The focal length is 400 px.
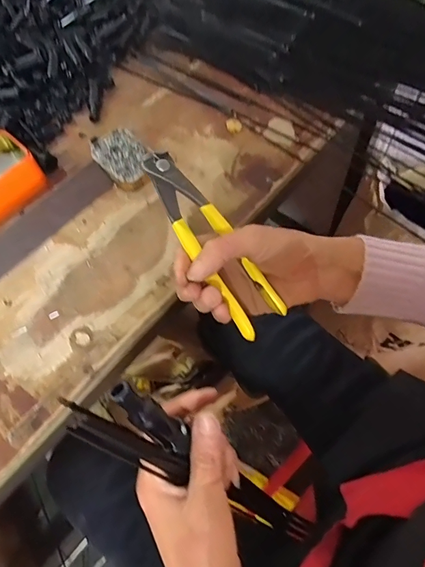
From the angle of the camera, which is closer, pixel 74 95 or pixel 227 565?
pixel 227 565

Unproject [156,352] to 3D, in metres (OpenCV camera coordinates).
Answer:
(-0.153, 0.188, 1.074)

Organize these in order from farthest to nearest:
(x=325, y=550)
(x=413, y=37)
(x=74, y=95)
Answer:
1. (x=74, y=95)
2. (x=413, y=37)
3. (x=325, y=550)

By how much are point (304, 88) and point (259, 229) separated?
0.34 m

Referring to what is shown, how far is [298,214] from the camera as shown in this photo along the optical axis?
1089 mm

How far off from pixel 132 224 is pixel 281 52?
324 mm

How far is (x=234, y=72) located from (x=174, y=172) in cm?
33.7

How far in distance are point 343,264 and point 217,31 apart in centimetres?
45.5

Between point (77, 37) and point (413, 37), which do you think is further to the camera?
point (77, 37)

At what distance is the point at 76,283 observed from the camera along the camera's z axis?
1.490ft

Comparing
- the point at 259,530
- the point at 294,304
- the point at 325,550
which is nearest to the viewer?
the point at 294,304

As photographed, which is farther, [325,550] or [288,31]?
[288,31]

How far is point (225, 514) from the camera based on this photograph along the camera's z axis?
9.98 inches

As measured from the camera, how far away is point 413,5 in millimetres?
523

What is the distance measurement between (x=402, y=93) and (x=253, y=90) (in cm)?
19.8

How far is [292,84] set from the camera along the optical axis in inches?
21.43

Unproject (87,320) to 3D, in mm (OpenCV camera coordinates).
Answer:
(-137, 41, 434)

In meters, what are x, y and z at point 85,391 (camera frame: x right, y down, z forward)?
(-0.130, 0.110, 0.402)

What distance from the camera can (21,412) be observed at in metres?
0.39

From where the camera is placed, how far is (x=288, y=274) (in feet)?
1.04

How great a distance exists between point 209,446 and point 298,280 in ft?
0.47

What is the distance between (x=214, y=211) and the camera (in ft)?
1.07

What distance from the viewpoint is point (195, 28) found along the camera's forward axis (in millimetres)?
598
